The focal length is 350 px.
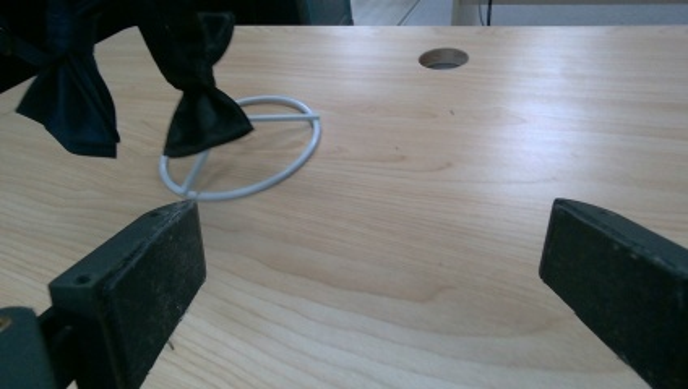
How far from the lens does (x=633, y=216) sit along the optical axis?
0.642 ft

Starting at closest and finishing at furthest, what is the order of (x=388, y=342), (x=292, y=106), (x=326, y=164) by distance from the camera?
(x=388, y=342)
(x=326, y=164)
(x=292, y=106)

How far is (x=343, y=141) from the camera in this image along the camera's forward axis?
0.282 metres

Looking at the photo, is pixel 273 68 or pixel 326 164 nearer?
pixel 326 164

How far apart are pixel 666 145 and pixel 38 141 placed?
53.9cm

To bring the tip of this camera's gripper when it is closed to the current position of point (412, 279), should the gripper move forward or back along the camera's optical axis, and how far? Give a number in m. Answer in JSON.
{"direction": "forward", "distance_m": 0.076}

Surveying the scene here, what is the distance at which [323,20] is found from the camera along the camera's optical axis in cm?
165.7

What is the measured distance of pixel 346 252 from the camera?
0.681 feet

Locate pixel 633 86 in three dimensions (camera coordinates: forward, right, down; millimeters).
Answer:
(278, 231, -86)

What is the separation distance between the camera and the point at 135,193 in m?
0.274

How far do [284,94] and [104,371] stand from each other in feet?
1.048

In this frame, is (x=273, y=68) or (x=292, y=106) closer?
(x=292, y=106)

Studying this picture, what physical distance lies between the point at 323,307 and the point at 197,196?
0.433 feet

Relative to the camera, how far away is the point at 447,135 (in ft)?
0.882

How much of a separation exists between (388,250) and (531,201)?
0.304 ft

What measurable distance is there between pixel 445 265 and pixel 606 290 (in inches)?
4.68

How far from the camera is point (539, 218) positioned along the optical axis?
0.204m

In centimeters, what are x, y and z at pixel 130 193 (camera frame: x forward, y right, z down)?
(27.5, -16.7, 0.0)

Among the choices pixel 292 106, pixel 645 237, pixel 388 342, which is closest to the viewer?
pixel 645 237

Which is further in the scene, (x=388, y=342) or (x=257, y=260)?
(x=257, y=260)

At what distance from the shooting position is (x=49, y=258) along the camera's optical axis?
238 millimetres

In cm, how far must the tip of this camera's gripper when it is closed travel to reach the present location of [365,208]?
11.7

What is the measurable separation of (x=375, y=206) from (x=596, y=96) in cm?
20.4

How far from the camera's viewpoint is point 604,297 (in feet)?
0.246

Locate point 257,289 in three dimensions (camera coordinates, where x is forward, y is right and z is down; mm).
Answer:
(198, -48, 54)

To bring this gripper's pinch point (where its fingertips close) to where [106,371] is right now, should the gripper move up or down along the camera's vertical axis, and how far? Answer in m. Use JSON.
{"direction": "down", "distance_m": 0.023}

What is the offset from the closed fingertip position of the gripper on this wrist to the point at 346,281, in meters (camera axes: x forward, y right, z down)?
(0.081, -0.007, 0.041)
